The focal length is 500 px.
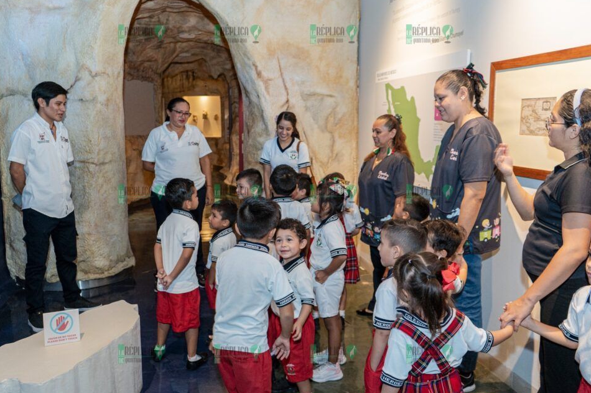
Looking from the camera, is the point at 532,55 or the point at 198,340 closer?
the point at 532,55

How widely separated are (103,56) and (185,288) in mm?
2553

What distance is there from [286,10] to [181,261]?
3163 mm

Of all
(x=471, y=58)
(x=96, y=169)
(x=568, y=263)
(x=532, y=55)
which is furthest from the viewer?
(x=96, y=169)

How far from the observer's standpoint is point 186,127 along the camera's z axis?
431 cm

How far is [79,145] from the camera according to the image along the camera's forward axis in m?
4.48

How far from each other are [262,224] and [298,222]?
1.38 ft

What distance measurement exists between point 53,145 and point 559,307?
10.9 ft

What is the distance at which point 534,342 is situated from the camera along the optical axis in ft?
9.03

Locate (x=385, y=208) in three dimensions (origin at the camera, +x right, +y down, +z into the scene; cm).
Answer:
(62, 8, 346)

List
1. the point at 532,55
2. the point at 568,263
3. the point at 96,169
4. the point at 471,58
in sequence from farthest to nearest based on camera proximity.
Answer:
the point at 96,169, the point at 471,58, the point at 532,55, the point at 568,263

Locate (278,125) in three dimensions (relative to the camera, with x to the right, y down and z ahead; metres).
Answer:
(-0.14, -0.59, 4.14)

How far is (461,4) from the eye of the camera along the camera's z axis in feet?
10.9

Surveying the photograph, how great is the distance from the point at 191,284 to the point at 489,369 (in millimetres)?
1918

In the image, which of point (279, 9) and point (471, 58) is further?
point (279, 9)

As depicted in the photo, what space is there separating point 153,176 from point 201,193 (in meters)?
5.46

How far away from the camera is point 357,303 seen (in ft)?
13.8

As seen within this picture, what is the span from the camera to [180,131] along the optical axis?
4.26 m

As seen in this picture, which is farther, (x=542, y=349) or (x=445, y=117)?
(x=445, y=117)

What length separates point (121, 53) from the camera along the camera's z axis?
4645mm

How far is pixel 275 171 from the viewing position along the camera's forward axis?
11.2 ft

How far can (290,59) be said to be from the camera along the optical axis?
5.12 meters

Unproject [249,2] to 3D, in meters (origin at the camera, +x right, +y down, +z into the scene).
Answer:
(-0.45, -1.92, 4.94)
